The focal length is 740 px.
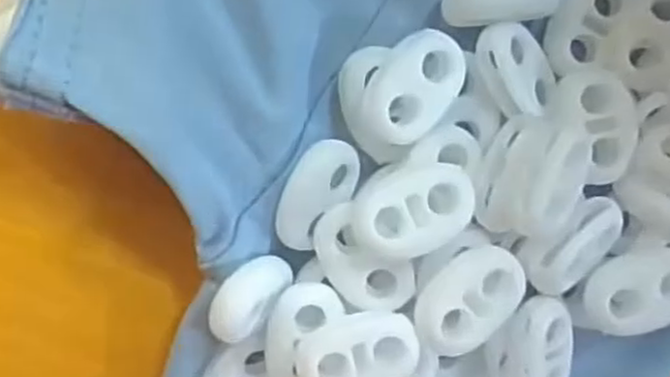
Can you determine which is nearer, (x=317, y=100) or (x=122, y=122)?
(x=122, y=122)

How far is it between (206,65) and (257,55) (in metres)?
0.011

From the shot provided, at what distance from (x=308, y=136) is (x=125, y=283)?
0.047m

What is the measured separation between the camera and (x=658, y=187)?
0.142 m

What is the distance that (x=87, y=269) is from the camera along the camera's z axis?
0.150 meters

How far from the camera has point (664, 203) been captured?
142 millimetres

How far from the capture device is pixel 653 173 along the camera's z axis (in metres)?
0.143

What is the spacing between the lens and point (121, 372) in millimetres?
152

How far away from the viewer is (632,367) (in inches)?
6.28

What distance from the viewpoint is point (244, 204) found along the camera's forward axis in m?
0.138

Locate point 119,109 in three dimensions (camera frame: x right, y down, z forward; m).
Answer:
(-0.034, -0.013, 0.118)

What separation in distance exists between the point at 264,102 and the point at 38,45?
4.0 cm

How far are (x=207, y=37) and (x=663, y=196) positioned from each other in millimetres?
91

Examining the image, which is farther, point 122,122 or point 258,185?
point 258,185

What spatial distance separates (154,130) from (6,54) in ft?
0.080

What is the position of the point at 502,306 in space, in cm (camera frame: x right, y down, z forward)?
(3.0, 2.1, 13.5)

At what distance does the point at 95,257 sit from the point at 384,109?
2.55 inches

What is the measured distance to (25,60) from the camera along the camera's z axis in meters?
0.112

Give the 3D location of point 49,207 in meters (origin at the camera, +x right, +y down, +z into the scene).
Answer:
(-0.056, 0.004, 0.148)

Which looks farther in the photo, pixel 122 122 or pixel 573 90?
pixel 573 90

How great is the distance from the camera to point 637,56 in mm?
142
